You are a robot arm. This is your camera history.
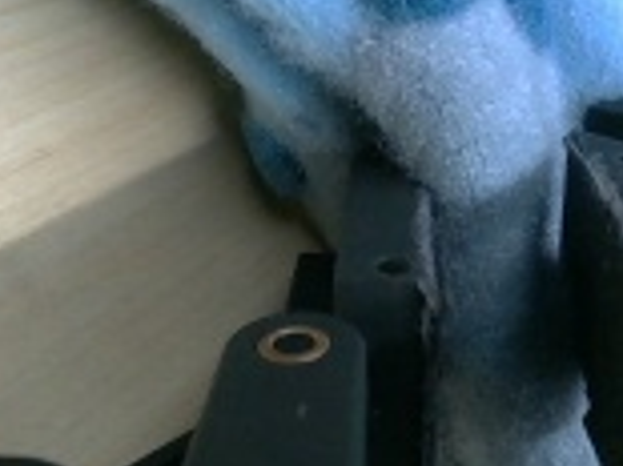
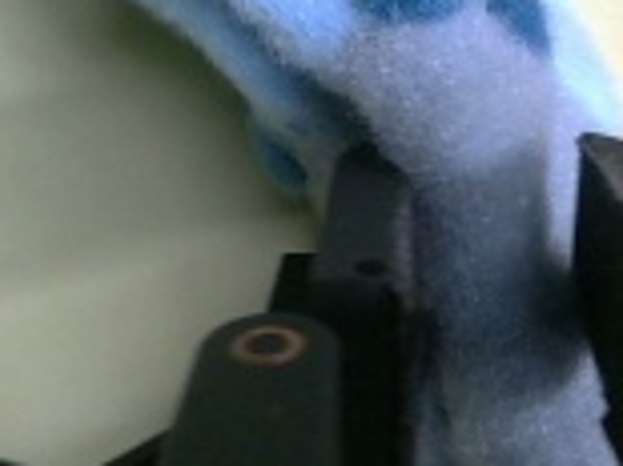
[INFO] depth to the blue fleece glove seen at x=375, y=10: 0.090 m.
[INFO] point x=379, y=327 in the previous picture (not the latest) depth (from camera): 0.066 m.
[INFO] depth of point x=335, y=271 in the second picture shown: 0.075 m.
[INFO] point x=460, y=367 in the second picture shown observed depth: 0.090 m.
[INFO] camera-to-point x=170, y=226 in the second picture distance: 0.135 m.
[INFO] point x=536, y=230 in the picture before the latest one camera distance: 0.082 m.
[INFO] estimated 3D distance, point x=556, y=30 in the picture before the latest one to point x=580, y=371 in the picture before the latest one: 0.037 m.
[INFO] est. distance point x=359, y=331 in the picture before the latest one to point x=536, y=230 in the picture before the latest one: 0.025 m.
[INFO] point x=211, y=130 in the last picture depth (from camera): 0.137 m.
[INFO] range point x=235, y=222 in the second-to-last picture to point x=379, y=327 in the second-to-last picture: 0.049 m.
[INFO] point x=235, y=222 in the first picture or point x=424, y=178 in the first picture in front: Point x=424, y=178 in the first picture.
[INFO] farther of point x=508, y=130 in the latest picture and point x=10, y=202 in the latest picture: Point x=10, y=202 in the latest picture.
